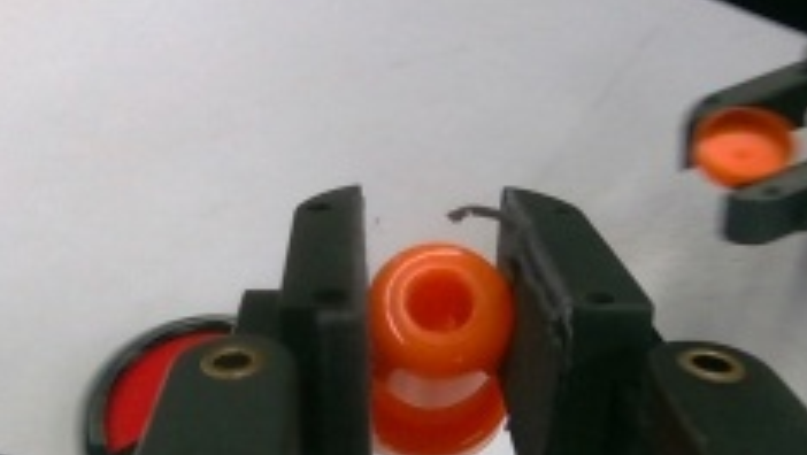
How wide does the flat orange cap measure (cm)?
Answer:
2.9
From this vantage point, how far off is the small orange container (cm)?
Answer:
9.9
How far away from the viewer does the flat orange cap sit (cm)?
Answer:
21.6
